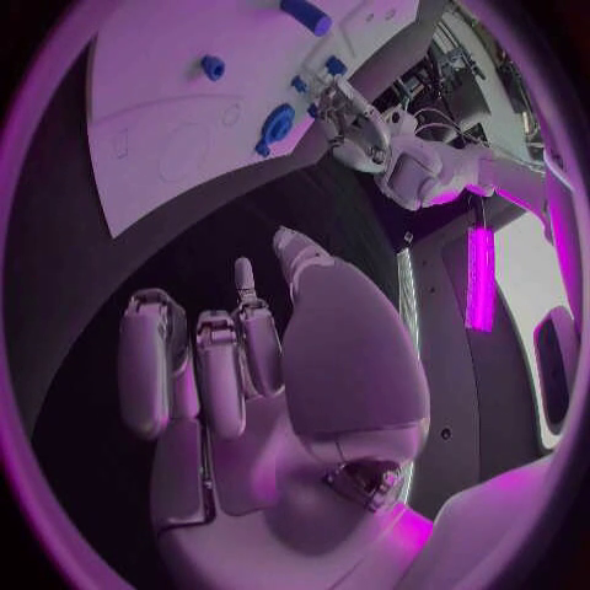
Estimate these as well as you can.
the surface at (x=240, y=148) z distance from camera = 20 cm.
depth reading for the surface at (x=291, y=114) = 20 cm.
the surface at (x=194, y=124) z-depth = 11 cm.
